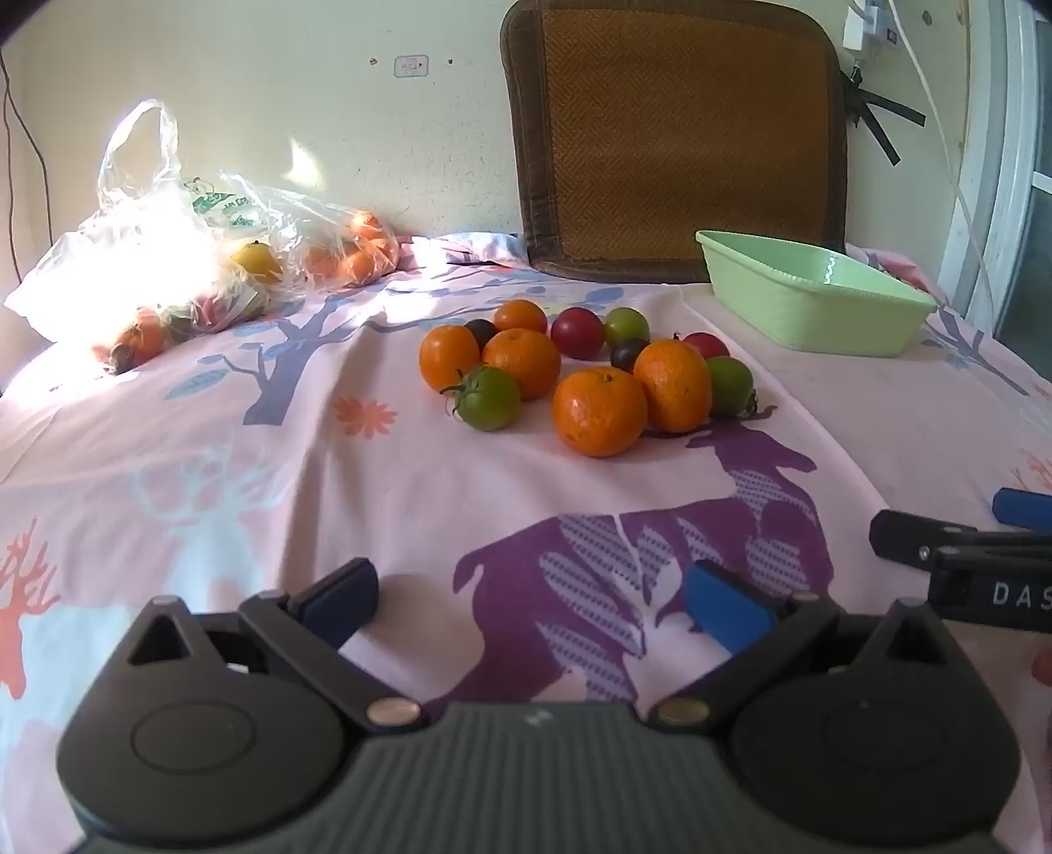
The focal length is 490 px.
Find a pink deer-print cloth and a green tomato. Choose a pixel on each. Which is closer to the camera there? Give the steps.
Pink deer-print cloth: pixel (395, 500), depth ≈ 17.6 cm
Green tomato: pixel (490, 398), depth ≈ 19.9 cm
Depths: 17.6 < 19.9
Closer to the camera: pink deer-print cloth
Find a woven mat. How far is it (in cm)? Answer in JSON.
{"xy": [678, 132], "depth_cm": 39.9}
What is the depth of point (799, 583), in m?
0.146
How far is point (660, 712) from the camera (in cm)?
5.9
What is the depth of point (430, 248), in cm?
44.7
